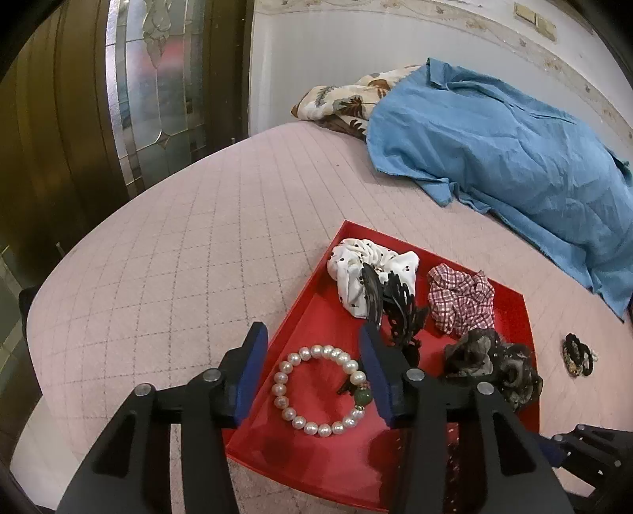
Checking point (415, 409) against point (167, 112), the farther from the camera turns out to be point (167, 112).
The camera sees point (225, 247) at a depth of 25.5 cm.
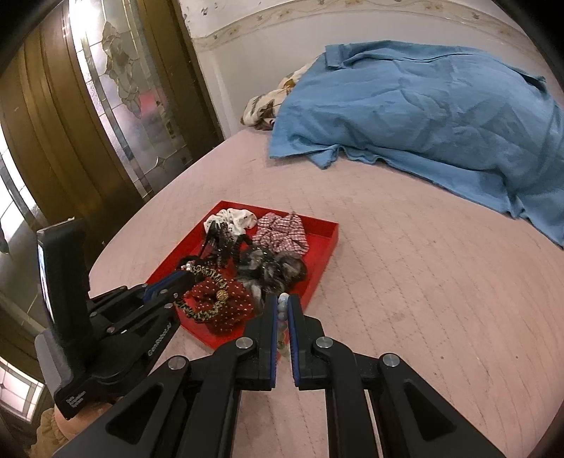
Checking point (355, 290) against point (257, 333), the farther from the camera turns out to be point (355, 290).
The camera sees point (298, 207) at a depth of 41.1 cm.
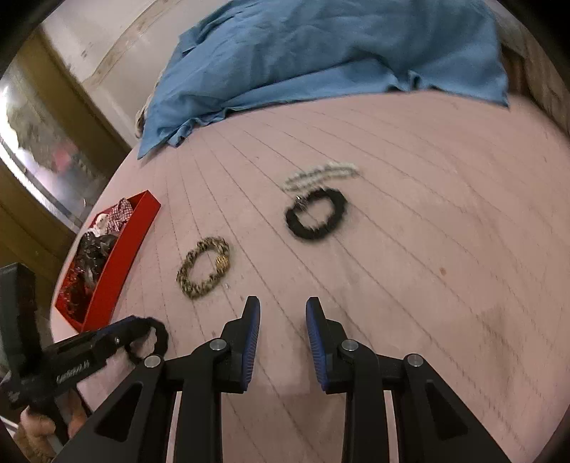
Checking point (324, 248) against point (328, 79), the farther from the camera turns out to be point (328, 79).
The camera sees point (160, 194) at a depth of 33.5 cm.
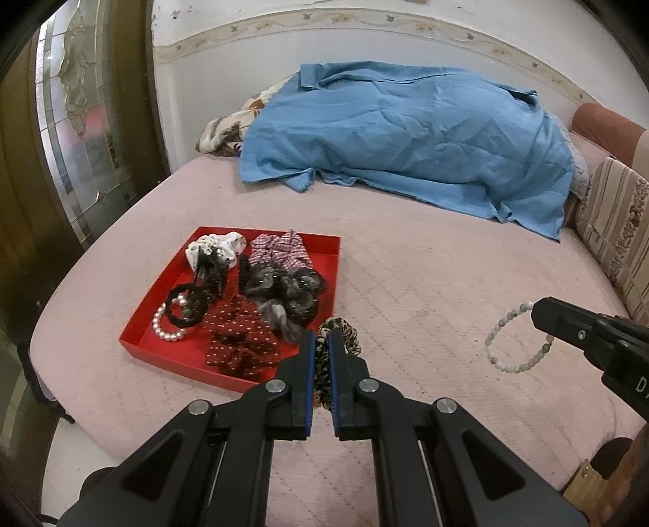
Checking point (359, 413) against point (253, 287), the farther from the camera turns out to be point (253, 287).
The camera sees point (173, 185) at a depth of 59.1 cm.
